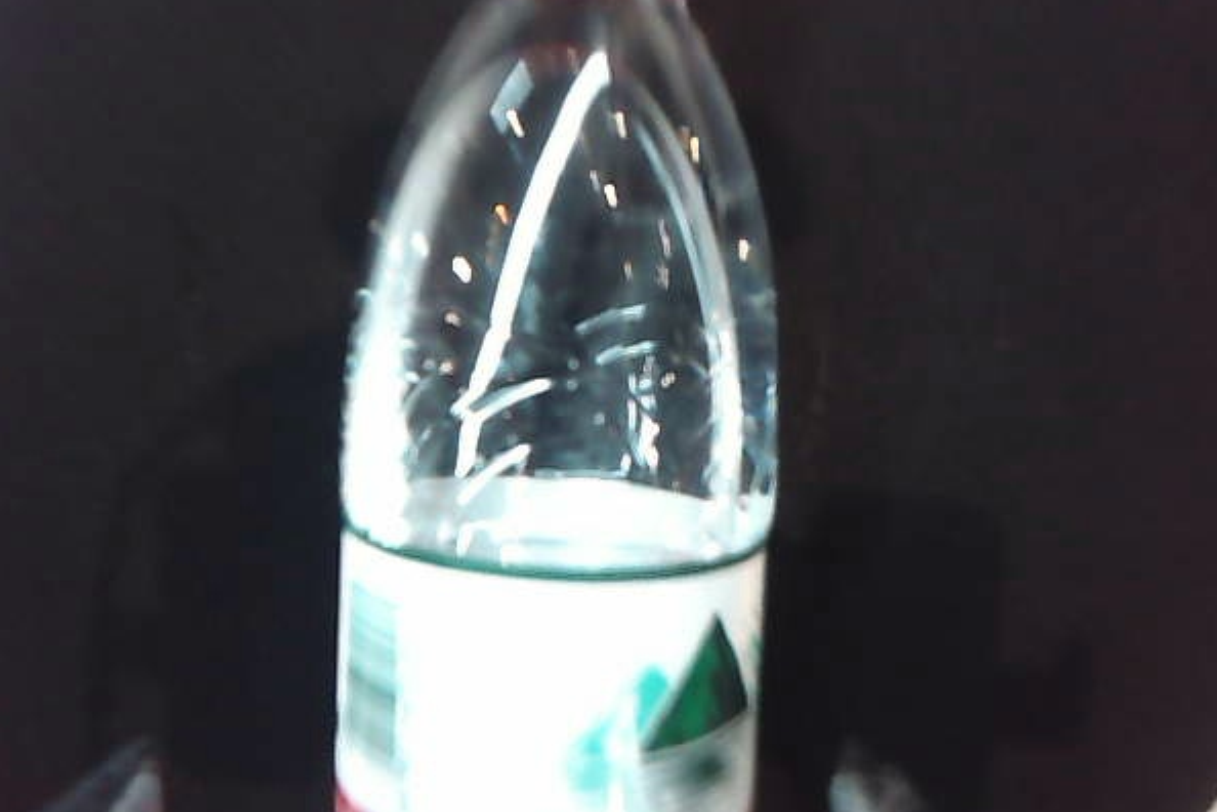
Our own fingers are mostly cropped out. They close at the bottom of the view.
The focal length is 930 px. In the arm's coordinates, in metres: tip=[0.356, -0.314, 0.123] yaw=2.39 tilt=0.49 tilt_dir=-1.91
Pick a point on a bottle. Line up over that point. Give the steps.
Bottle: pixel (560, 462)
Where the gripper would land: (537, 709)
Gap right in the picture ≈ 0.000 m
Gap up in the picture ≈ 0.029 m
Picture right, in the arm's axes = (cos(yaw), sin(yaw)) = (cos(2.39), sin(2.39)) = (-0.731, 0.683)
Picture up, in the arm's axes = (-sin(yaw), cos(yaw)) = (-0.683, -0.731)
Move = gap right * picture right + gap up * picture up = 0.000 * (-0.731, 0.683) + 0.029 * (-0.683, -0.731) = (-0.020, -0.021) m
Target = tip + move = (0.356, -0.314) + (-0.020, -0.021) = (0.336, -0.335) m
Distance to move = sqrt((-0.020)^2 + (-0.021)^2) = 0.029 m
Lined up to begin with (within 0.02 m)? 0.029 >= 0.02, so no
